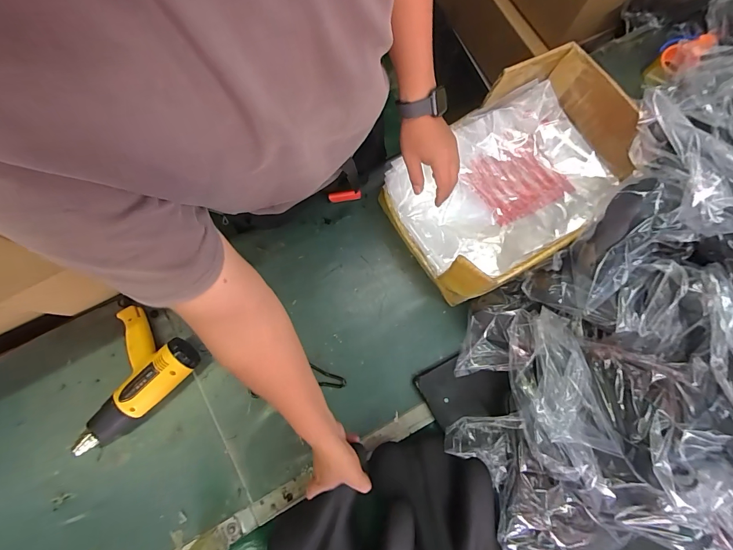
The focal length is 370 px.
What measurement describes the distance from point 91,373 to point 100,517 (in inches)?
10.92

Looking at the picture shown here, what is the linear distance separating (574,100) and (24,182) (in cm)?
86.1

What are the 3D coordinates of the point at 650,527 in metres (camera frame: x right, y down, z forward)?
(0.460, 0.412, 0.628)

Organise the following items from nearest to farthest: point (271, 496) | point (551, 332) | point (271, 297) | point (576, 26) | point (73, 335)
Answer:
point (271, 297) < point (551, 332) < point (271, 496) < point (73, 335) < point (576, 26)

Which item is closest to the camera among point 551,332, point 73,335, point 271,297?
point 271,297

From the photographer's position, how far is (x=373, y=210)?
836 mm

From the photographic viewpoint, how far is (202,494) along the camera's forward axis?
2.282 feet

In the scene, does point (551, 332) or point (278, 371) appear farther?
point (551, 332)

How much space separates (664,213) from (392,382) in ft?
1.70

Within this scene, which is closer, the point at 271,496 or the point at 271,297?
the point at 271,297

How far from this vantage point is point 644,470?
0.51 meters

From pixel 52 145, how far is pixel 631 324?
695 mm

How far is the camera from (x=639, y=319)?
576 millimetres

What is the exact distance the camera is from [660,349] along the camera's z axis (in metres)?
0.59

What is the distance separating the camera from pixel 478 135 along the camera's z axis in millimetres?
796

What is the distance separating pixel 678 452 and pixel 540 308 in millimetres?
257

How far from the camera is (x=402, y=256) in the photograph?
817mm

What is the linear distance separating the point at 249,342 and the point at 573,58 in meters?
0.74

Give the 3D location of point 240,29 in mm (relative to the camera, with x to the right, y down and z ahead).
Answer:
(-73, -141, 207)

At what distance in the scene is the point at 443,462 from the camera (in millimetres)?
687

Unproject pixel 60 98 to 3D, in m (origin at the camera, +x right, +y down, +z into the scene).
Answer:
(-0.138, -0.079, 0.157)

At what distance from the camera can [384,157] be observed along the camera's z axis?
85.2 cm

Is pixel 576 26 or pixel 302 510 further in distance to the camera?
pixel 576 26
